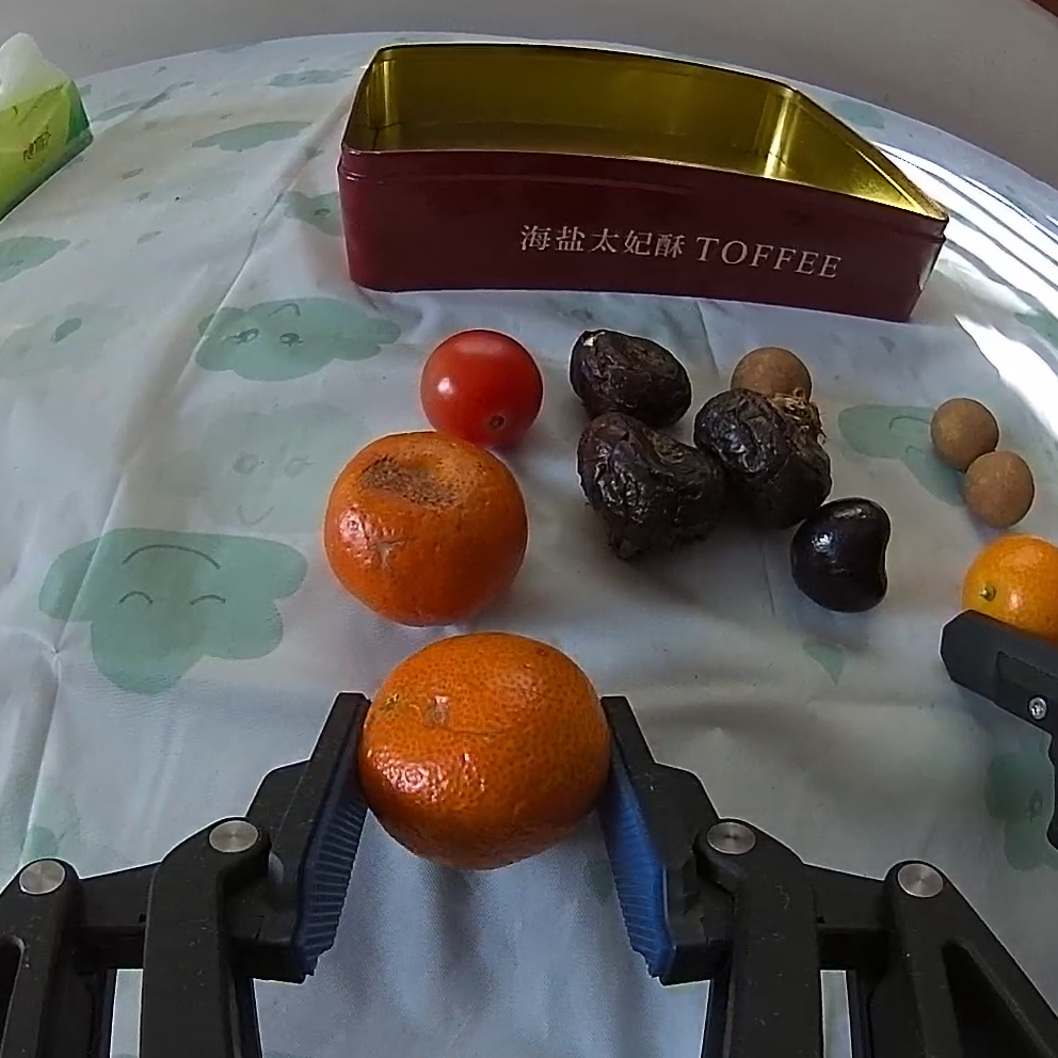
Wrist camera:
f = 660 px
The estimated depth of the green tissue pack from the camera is 25.9cm.
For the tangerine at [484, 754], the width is 3.9cm.
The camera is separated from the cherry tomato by 15.5cm.
